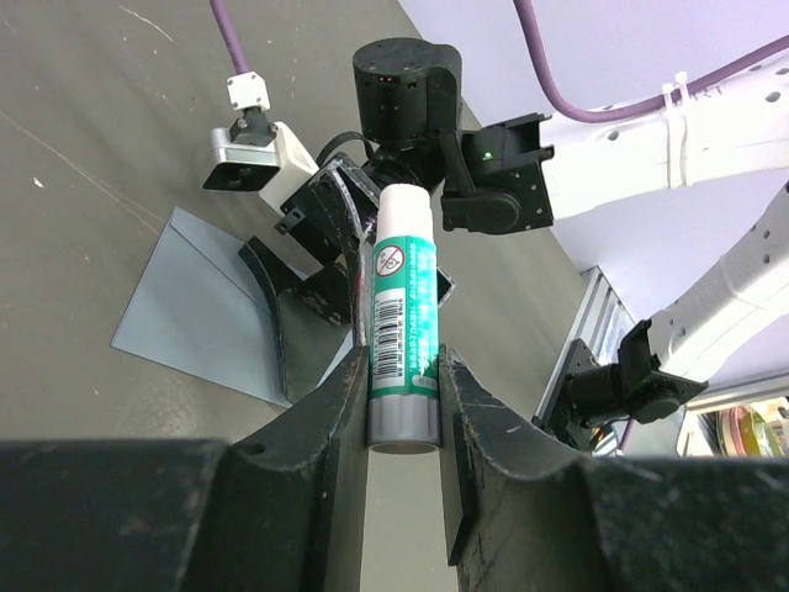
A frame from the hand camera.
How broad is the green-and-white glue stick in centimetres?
approx. 1.8 cm
